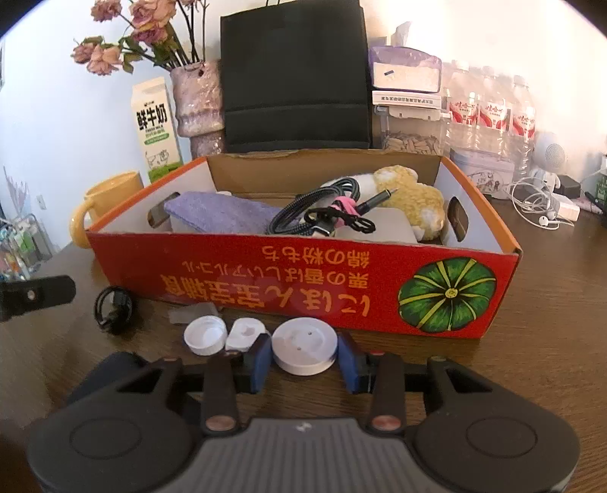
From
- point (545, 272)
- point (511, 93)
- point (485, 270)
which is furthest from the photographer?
point (511, 93)

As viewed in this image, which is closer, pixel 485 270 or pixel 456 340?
pixel 485 270

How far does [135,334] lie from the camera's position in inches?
7.58

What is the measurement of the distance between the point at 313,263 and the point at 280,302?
0.134 ft

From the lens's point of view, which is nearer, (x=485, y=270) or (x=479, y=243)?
(x=485, y=270)

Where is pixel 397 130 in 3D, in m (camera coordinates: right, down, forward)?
(0.143, -0.222, 0.379)

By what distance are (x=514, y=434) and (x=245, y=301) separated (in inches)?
6.83

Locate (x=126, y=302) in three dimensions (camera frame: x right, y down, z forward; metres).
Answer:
(-0.152, 0.024, 0.206)

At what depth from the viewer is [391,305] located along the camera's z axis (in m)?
0.16

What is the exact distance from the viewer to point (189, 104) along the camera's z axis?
0.43 meters

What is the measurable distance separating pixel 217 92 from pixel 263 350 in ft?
1.67

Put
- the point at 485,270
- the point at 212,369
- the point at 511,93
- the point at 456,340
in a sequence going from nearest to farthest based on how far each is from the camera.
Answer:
1. the point at 212,369
2. the point at 485,270
3. the point at 456,340
4. the point at 511,93

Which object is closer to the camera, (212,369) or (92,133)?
(212,369)

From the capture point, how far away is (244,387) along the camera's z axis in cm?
8.8

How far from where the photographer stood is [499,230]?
0.15m

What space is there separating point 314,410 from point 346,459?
0.10m

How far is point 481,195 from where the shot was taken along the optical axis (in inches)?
7.37

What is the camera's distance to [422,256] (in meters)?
0.14

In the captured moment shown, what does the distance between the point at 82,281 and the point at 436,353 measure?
1.220 feet

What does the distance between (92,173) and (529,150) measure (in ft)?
4.16

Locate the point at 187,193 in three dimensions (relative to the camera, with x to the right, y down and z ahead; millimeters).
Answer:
(-106, -72, 232)

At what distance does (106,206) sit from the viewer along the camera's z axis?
311 millimetres

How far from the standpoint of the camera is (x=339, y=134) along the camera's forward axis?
411 millimetres
